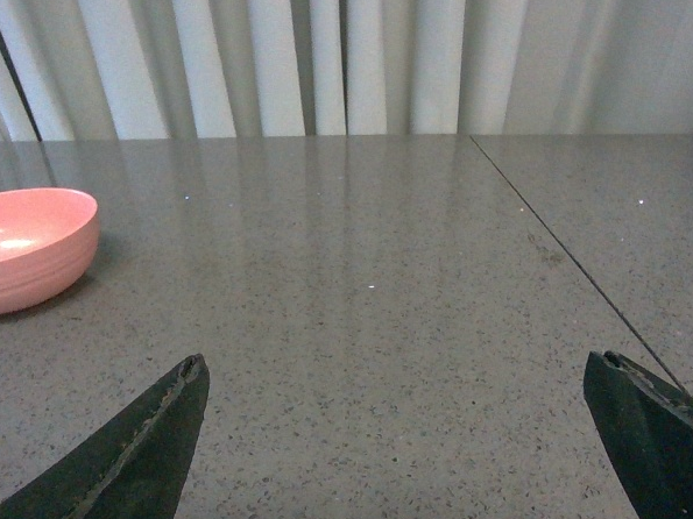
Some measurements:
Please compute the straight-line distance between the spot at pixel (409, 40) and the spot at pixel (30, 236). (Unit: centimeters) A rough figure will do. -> 57 centimeters.
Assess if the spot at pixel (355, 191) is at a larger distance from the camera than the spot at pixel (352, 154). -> No.
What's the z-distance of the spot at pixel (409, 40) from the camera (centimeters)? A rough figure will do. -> 70 centimeters.
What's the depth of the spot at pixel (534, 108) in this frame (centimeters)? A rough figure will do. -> 73 centimeters.
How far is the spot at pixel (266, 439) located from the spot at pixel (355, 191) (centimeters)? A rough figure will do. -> 34 centimeters.
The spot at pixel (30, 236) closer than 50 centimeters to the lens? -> Yes.
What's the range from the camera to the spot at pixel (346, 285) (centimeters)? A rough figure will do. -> 36 centimeters.
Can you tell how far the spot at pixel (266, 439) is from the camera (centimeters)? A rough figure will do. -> 23 centimeters.
